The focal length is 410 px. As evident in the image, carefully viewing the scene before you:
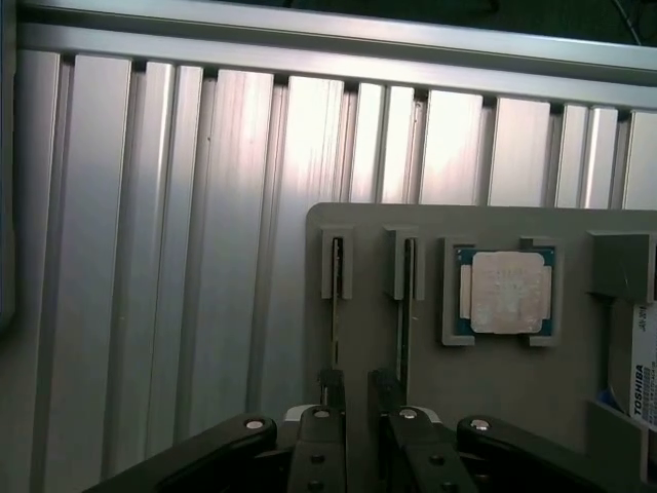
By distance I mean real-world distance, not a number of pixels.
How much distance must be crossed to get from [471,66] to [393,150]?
2.67 inches

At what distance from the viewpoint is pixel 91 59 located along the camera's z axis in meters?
0.223

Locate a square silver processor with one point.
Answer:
(505,294)

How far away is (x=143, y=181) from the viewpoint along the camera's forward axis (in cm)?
22.6

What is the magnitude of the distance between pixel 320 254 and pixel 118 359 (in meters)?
0.130

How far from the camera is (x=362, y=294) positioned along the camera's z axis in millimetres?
221

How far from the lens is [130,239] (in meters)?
0.226

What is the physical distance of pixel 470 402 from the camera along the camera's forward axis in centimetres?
22.3

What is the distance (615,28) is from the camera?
1068 millimetres

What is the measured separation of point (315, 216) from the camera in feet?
0.731

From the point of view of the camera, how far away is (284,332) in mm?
227

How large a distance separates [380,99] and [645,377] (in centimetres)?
19.6

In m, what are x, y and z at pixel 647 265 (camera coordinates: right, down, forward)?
(0.150, 0.006, 0.188)

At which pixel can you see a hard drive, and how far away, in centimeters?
(643, 370), 19.5 centimeters

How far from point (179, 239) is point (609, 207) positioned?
9.76 inches

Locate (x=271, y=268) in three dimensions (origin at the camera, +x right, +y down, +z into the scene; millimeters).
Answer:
(-31, 9, 228)
